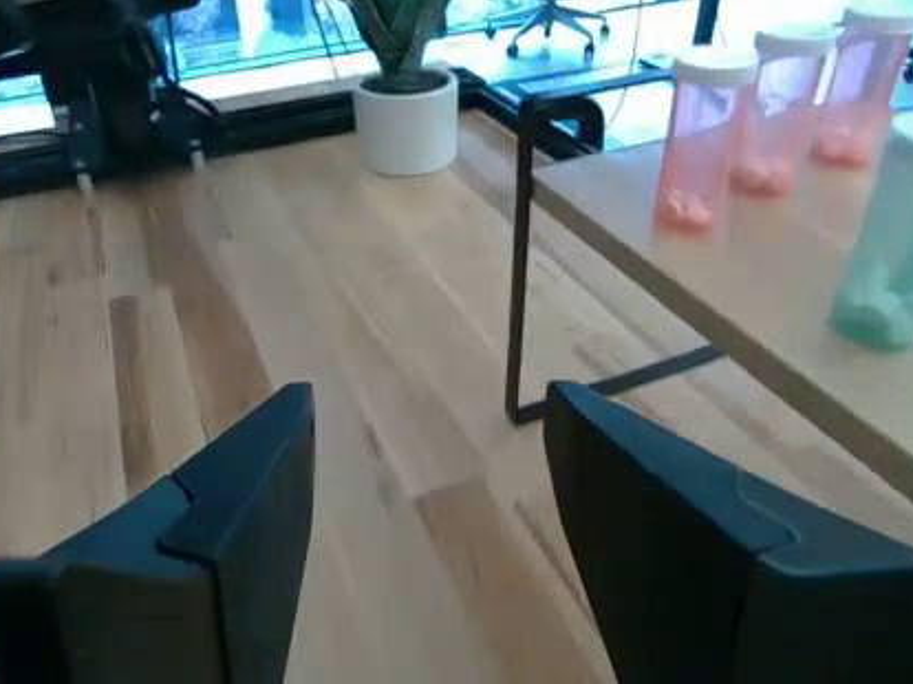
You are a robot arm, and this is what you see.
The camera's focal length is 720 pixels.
end effector to the pink bottle at (715, 69) axial	14.3 centimetres
the pink bottle at (715, 69) side relative to gripper (left/right)	right
fingers-to-pink bottle at (715, 69) vertical offset, tool frame	up by 4.2 centimetres
